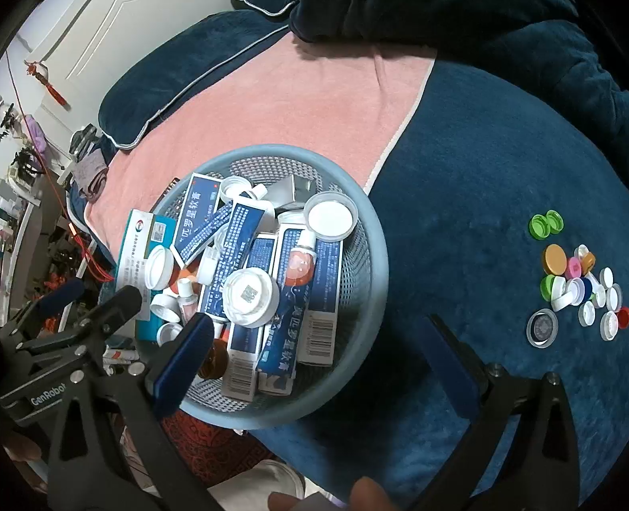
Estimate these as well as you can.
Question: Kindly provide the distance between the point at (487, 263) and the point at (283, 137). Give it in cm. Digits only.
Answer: 31.9

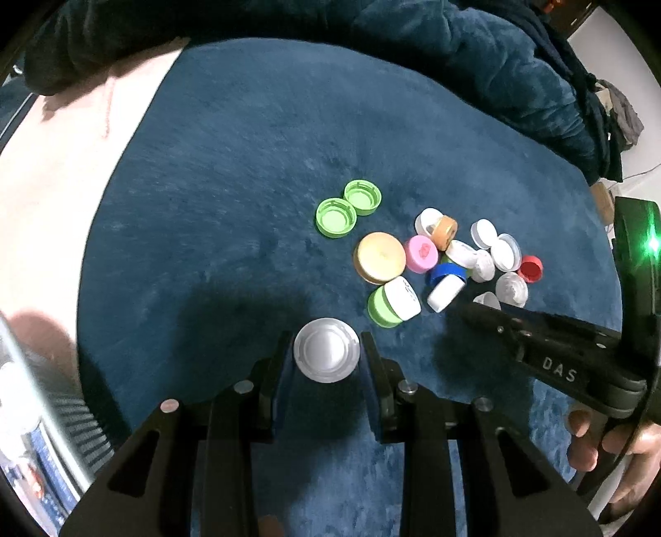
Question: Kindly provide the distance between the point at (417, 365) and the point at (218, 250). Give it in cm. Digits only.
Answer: 16.5

